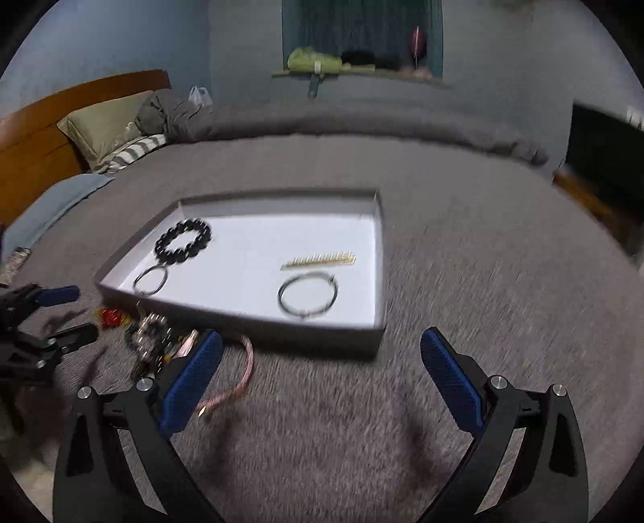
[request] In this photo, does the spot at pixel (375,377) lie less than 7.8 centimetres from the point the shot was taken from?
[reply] no
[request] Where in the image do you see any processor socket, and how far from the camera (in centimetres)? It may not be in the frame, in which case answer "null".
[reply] null
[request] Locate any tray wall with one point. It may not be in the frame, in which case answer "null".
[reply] (322,334)
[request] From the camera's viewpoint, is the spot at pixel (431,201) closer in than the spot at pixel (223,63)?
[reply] yes
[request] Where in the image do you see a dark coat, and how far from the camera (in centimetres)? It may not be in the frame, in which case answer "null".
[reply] null
